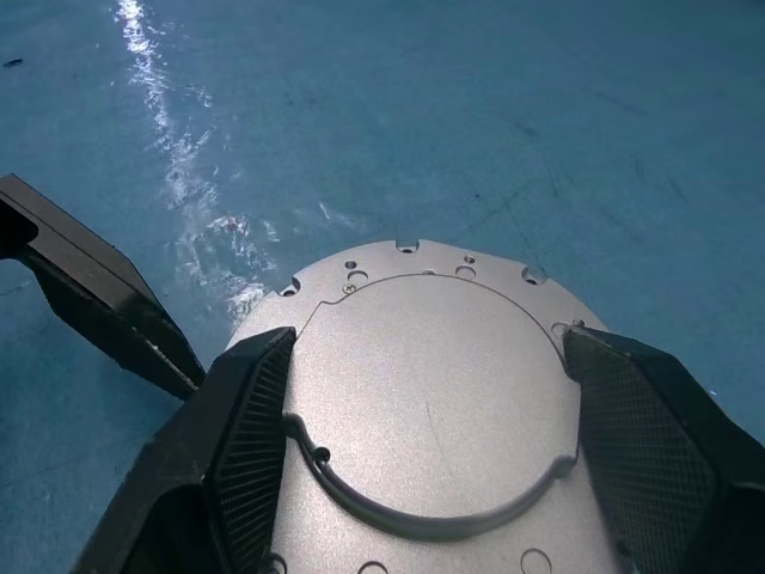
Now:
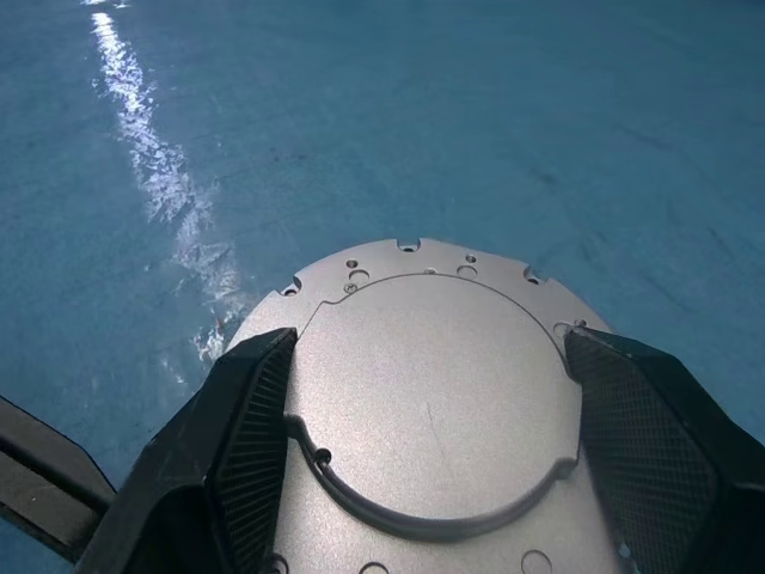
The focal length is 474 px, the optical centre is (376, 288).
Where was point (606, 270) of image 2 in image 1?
[575, 209]
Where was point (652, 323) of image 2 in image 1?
[611, 253]
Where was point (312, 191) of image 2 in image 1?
[311, 131]
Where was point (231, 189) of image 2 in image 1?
[237, 125]
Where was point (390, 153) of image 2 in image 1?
[385, 104]
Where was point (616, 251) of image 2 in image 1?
[586, 194]
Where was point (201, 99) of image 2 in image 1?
[215, 51]
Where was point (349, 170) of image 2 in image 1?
[346, 115]
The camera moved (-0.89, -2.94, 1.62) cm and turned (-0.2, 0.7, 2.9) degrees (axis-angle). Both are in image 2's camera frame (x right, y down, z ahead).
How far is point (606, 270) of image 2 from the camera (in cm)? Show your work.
In image 1: (575, 209)
Lens distortion: small
With the camera's turn undone = (575, 209) rotated by (0.2, -0.7, -2.9) degrees = (564, 198)
Parallax in y = 198 - 270 = -72 px
Pixels from centre = 198 - 288 = -90 px
Depth = (focal length · move down - pixels from centre · move ahead) / parallax = (474 · (-2.94) - (-90) · 1.62) / (-72) = (-1393.56 - (-145.8)) / (-72) = -1247.76 / (-72) = 17.3 cm
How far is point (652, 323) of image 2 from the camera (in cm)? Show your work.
In image 1: (611, 253)
Lens distortion: small
With the camera's turn undone = (611, 253) rotated by (0.2, -0.7, -2.9) degrees = (602, 240)
Parallax in y = 240 - 323 = -83 px
Pixels from centre = 240 - 288 = -48 px
Depth = (focal length · move down - pixels from centre · move ahead) / parallax = (474 · (-2.94) - (-48) · 1.62) / (-83) = (-1393.56 - (-77.76)) / (-83) = -1315.8 / (-83) = 15.9 cm
